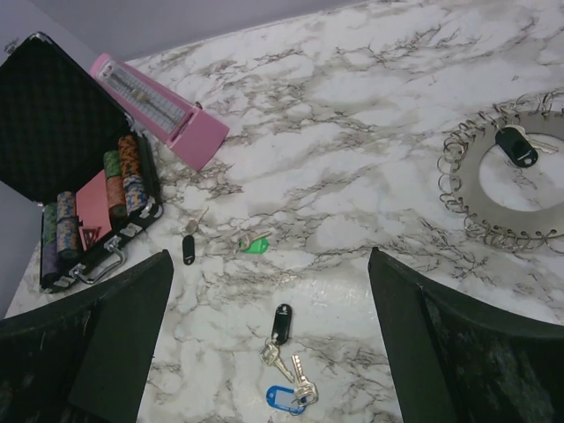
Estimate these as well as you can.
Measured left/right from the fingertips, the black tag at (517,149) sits 24.6 centimetres right.
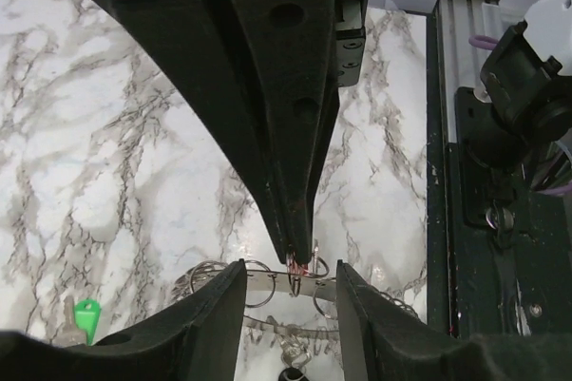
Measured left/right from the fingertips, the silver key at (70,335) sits 19.0 centimetres left.
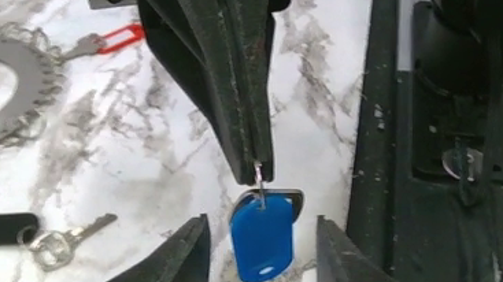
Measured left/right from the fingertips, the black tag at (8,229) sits 16.6 centimetres left.
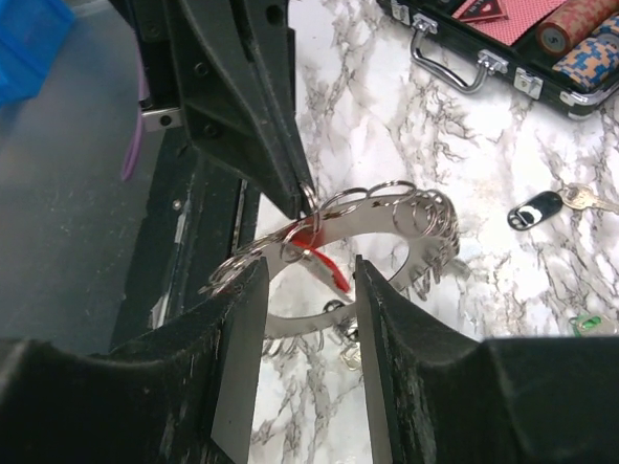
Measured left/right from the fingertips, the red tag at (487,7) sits 18.2 centimetres right.
